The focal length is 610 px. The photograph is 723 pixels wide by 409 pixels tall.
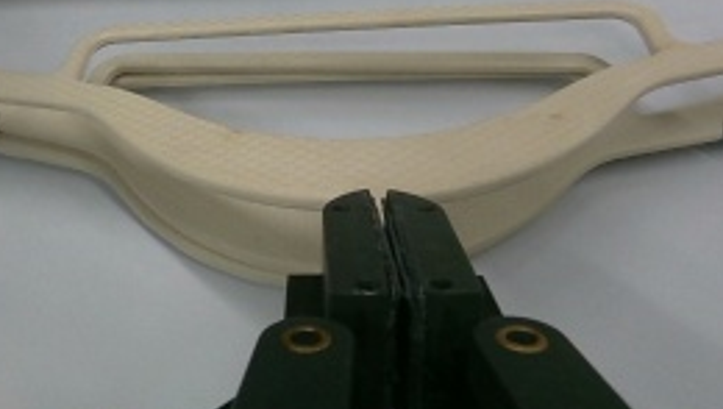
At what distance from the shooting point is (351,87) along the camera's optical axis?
7.26 inches

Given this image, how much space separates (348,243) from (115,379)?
8.9 cm

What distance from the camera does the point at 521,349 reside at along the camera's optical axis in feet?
0.225

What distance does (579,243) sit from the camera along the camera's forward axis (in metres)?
0.157

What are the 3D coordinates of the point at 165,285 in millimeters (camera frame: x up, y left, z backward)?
(-21, 51, -154)

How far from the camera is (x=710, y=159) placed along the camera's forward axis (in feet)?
0.554

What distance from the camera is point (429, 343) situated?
0.074 m

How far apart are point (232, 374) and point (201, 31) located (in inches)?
4.37

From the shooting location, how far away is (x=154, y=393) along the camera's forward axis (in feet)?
0.461

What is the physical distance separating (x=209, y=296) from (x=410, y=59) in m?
0.092

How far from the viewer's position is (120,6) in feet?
0.669

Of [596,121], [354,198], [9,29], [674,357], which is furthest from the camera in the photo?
[9,29]

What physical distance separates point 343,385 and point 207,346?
94 millimetres

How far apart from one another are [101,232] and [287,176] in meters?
0.079

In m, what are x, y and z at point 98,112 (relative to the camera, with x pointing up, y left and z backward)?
(0.021, 0.059, -0.132)

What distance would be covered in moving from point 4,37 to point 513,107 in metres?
0.169

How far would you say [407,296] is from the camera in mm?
79

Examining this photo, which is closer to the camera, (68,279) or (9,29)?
(68,279)

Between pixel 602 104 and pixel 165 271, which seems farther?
pixel 165 271

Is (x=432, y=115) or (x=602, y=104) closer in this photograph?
(x=602, y=104)

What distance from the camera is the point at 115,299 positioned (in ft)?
0.500

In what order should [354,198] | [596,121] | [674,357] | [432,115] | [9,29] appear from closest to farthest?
[354,198]
[596,121]
[674,357]
[432,115]
[9,29]

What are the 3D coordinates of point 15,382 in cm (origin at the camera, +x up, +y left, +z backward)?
(-4.4, 8.5, -14.2)
